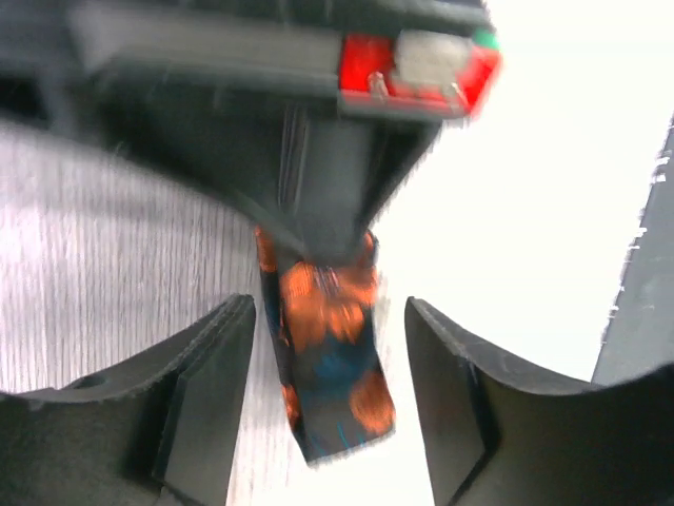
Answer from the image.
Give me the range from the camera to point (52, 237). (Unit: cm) 14.4 centimetres.
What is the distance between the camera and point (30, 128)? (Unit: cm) 7.0 centimetres.
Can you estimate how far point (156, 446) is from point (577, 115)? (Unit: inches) 7.3 inches.
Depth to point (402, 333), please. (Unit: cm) 17.8 centimetres.
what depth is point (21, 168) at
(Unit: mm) 137 millimetres.
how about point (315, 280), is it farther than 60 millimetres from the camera Yes.
